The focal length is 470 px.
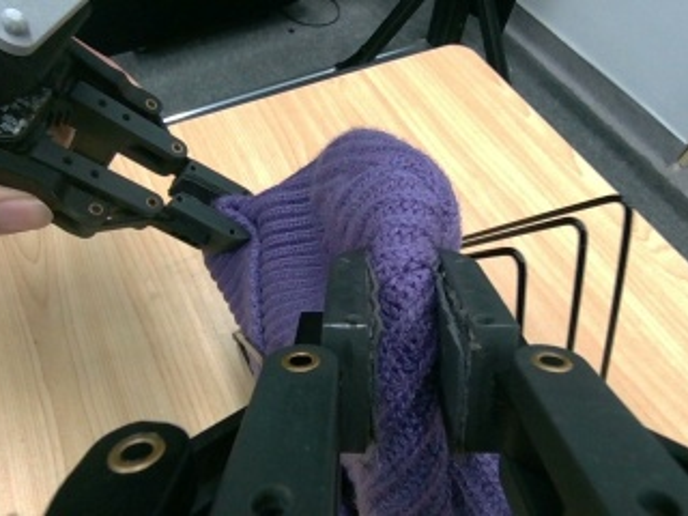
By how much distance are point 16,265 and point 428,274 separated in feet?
1.182

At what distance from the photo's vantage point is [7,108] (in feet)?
0.542

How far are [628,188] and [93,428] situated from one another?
1311mm

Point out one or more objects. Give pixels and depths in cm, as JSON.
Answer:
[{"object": "knit", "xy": [405, 312], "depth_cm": 9.4}]

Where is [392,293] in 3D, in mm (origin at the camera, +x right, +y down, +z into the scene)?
(10, 7, 97)

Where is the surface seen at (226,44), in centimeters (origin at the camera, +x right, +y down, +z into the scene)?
(-36.3, -66.6, 145.9)

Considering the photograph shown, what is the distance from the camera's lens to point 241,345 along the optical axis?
326 mm

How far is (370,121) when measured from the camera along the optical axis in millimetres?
449

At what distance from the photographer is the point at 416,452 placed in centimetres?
9.0

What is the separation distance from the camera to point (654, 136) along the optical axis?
1.246 m

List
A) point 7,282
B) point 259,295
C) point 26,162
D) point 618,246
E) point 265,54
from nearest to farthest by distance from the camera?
point 26,162 < point 259,295 < point 7,282 < point 618,246 < point 265,54

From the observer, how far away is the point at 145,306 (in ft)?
1.112

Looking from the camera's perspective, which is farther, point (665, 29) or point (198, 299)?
point (665, 29)

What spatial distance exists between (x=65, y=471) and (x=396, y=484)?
0.270m

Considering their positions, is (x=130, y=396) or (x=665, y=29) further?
(x=665, y=29)

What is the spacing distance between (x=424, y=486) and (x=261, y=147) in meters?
0.377

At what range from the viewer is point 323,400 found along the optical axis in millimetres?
62

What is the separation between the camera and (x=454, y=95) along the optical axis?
0.474m
